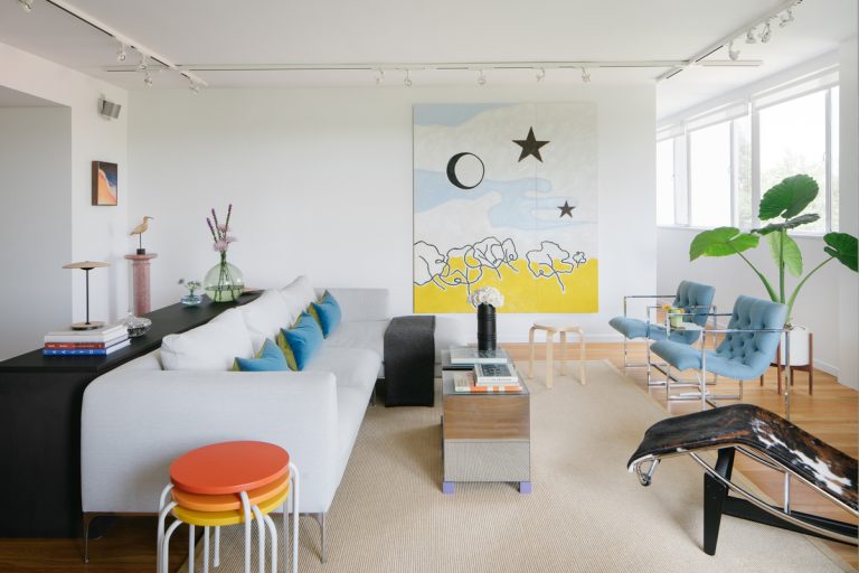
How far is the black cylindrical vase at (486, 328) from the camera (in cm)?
450.8
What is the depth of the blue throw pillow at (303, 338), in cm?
398.4
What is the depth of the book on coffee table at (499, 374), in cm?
365.8
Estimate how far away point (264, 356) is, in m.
3.240
